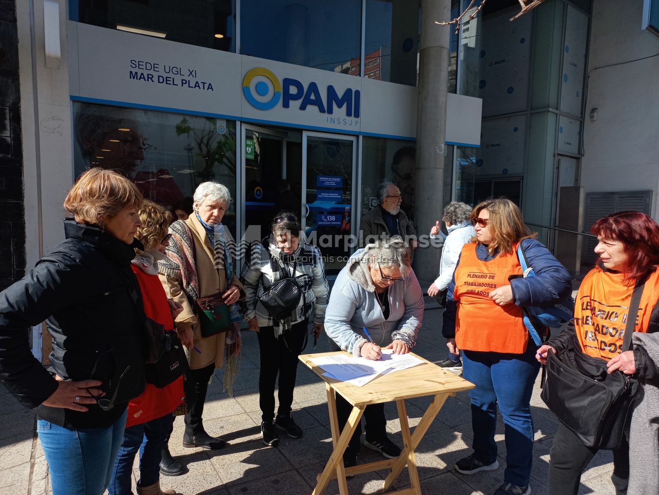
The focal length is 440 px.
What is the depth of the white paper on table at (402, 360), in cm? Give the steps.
Opposite edges: (382, 372), (424, 361)
Actual size ~ 24.4 cm
Size in the image = sqrt((424 - 382)**2 + (372 - 361)**2) = 43 px
Depth = focal length * actual size / size in the image = 440 * 24.4 / 43 = 249.7 cm
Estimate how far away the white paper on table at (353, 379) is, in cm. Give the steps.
Opposite edges: (322, 373), (382, 374)
Actual size ~ 29.8 cm
Size in the image = sqrt((382 - 322)**2 + (374 - 373)**2) = 60 px
Depth = focal length * actual size / size in the image = 440 * 29.8 / 60 = 218.5 cm
